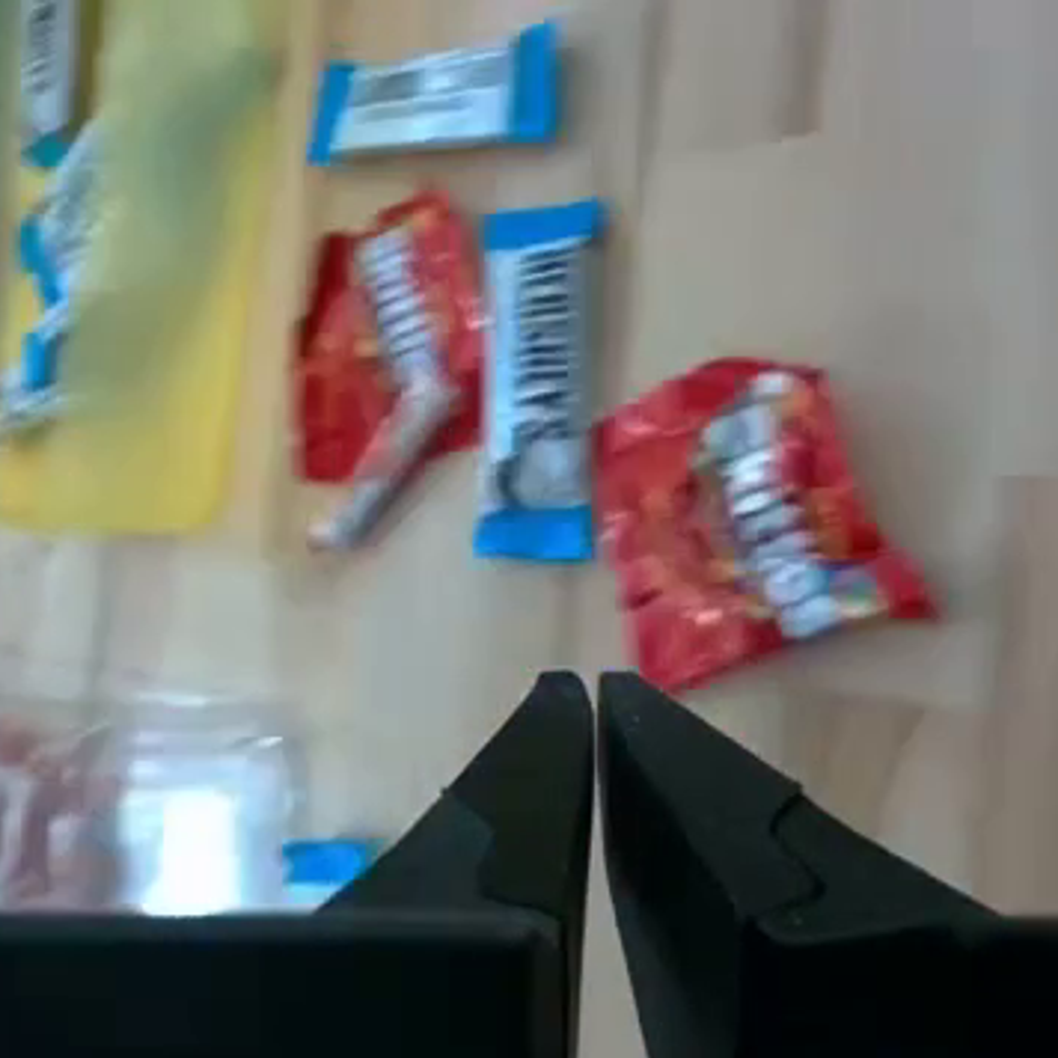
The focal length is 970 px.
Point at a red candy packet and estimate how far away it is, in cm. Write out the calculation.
Pixel: (756, 563)
Opposite edges: (706, 367), (787, 644)
Apparent span = sqrt((787 - 706)^2 + (644 - 367)^2) = 289 px
Actual span ≈ 6.6 cm
Depth = focal length * actual span / apparent span = 970 * 6.6 / 289 = 22.2 cm
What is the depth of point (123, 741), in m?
0.354
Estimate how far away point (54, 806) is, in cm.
37.2
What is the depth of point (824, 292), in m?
0.219
